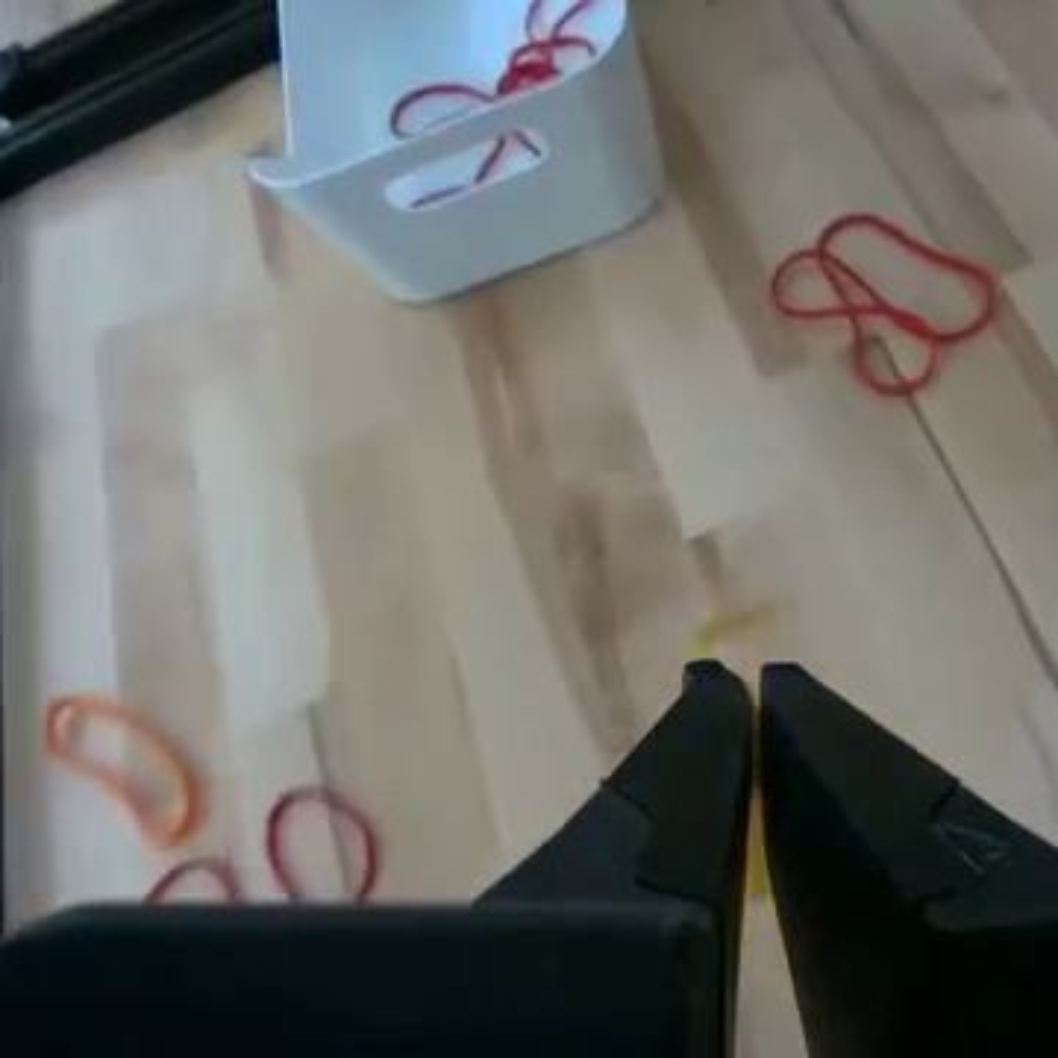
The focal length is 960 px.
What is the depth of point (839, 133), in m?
0.362
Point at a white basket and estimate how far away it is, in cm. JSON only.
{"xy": [368, 48], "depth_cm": 41.8}
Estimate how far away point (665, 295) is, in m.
0.355
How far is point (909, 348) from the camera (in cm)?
32.2
